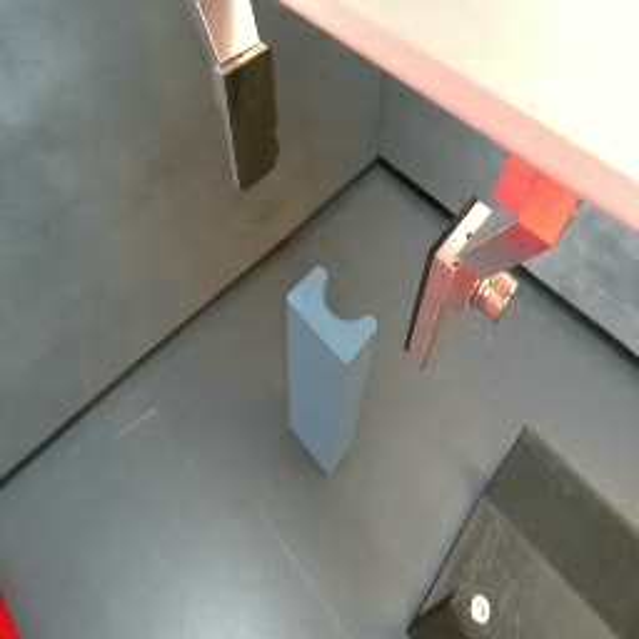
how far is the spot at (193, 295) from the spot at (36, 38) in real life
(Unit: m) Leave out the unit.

0.149

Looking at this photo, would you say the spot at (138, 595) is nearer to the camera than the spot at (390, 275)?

Yes.

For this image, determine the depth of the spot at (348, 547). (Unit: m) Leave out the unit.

0.227

